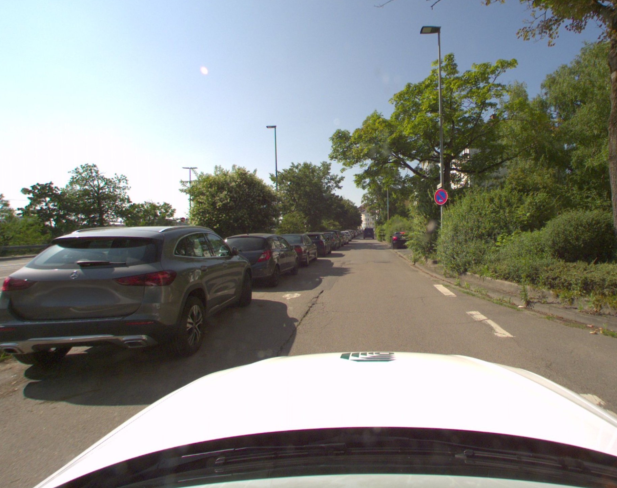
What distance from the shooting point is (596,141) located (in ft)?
54.4

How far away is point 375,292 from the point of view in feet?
25.9

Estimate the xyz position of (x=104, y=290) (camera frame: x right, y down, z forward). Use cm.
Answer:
(-208, 47, 388)

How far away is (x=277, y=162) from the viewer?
28.1 m

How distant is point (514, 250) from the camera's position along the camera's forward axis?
7.33 metres

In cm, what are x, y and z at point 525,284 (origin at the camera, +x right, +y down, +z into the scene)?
(472, 87, 651)

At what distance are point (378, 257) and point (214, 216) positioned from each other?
9.60 m

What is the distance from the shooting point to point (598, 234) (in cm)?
568

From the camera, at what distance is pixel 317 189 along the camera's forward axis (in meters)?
29.8

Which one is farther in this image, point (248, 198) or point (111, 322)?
point (248, 198)

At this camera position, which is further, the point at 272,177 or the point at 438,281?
the point at 272,177

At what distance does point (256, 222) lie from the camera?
1377 cm

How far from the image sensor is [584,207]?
615cm

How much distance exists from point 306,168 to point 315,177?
1.24 m

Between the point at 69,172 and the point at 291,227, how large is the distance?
107 feet

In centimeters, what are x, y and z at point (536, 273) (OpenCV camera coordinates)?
(468, 62, 611)

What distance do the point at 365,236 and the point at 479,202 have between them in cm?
4574

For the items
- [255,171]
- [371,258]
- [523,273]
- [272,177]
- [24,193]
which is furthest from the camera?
[24,193]

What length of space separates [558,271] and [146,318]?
678 cm

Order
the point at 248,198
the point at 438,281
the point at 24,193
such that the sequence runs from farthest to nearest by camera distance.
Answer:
1. the point at 24,193
2. the point at 248,198
3. the point at 438,281

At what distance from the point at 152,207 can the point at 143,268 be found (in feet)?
187

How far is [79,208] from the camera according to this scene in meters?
41.0

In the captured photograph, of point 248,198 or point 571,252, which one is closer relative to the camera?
point 571,252
